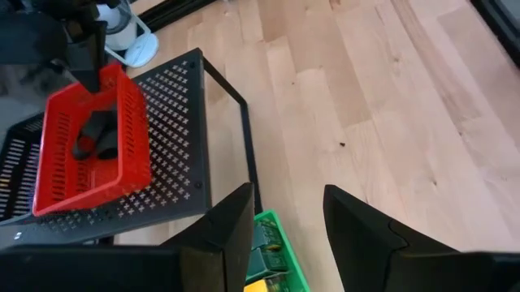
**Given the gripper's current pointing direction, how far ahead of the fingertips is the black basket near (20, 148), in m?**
0.253 meters

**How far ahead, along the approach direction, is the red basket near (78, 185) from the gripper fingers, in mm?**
161 millimeters

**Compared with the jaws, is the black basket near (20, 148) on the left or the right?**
left

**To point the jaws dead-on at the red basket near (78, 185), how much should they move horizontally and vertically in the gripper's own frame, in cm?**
left 21.5 centimeters, down 8.2 centimeters

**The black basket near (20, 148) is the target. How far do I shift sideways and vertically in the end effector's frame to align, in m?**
left 0.358 meters, down 0.073 meters

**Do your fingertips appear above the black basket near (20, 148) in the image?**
no

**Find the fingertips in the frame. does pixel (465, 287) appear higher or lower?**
lower

